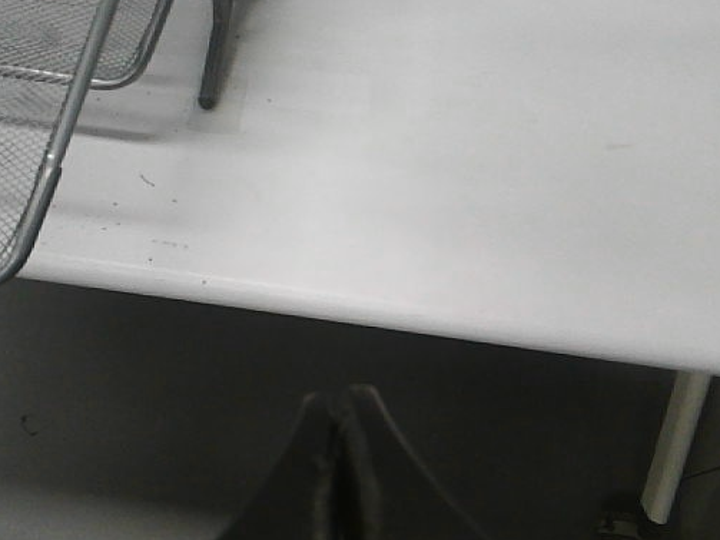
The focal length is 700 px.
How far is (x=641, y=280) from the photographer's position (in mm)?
387

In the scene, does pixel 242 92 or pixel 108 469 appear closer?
pixel 242 92

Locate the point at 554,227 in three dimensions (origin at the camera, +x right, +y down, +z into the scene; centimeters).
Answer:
(10.8, -2.4, 39.7)

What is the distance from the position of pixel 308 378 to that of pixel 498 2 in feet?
2.331

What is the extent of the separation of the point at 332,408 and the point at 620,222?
333 mm

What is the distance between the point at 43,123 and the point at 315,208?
16.8cm

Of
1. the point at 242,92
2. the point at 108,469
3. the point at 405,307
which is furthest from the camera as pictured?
the point at 108,469

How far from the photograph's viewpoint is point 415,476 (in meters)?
0.085

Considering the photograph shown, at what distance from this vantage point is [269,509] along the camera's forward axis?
0.078 metres

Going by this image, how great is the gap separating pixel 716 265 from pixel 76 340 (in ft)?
3.021

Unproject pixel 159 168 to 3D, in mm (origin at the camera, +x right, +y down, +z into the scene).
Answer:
(-114, -58, 398)

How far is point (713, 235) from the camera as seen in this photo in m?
0.401

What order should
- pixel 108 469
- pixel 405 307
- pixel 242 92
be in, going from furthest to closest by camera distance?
pixel 108 469
pixel 242 92
pixel 405 307

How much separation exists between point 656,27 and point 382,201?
221 millimetres

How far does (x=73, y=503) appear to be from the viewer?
0.984 m

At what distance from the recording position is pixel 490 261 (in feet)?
1.266

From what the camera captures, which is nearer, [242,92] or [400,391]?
[242,92]

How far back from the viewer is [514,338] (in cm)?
37.4

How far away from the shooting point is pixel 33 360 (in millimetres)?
1057

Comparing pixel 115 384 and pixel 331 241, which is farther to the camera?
pixel 115 384

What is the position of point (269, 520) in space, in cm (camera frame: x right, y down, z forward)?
(-1.0, 2.7, 7.6)

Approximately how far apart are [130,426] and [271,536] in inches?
40.40

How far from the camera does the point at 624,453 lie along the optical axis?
1012 millimetres
